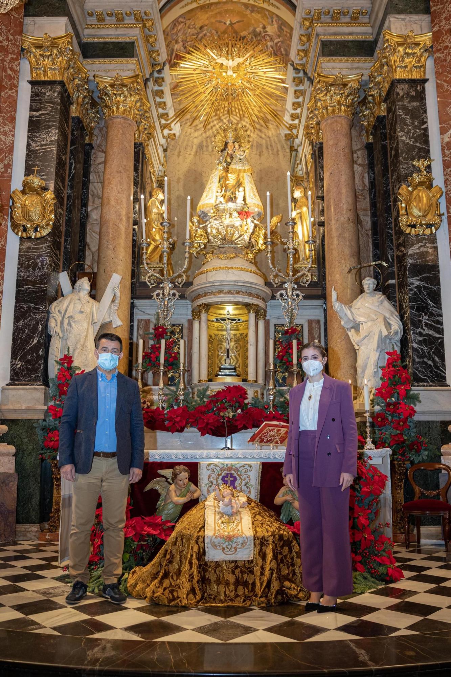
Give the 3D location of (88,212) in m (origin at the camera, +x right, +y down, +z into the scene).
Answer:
(-2.70, -2.47, 11.25)

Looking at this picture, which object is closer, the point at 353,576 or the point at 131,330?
the point at 353,576

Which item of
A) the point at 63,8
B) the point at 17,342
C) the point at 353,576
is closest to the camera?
the point at 353,576

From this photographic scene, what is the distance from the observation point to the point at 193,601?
4.02 metres

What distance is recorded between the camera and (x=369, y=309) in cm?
849

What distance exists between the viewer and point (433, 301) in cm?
827

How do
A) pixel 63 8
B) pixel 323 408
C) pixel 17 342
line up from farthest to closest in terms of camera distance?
pixel 63 8 > pixel 17 342 > pixel 323 408

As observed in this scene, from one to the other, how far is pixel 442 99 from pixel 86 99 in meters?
6.27

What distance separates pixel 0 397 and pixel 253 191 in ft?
21.0

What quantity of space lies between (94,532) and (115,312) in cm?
456

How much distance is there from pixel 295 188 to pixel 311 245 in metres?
5.97

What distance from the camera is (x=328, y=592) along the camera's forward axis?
3.81 metres

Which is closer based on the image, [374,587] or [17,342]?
[374,587]

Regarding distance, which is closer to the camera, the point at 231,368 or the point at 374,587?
the point at 374,587

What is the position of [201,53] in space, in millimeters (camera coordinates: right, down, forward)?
(-607, -7198, 14477)

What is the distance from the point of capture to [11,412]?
7.77 m

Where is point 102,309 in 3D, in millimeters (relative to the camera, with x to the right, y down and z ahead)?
(-1819, -424, 8492)

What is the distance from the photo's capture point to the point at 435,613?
3801 mm

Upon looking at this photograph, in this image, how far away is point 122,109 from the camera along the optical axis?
10789 mm

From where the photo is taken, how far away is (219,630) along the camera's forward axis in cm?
344

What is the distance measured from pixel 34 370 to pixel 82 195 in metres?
4.41

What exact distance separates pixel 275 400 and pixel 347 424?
327cm

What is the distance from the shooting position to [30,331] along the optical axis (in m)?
8.33
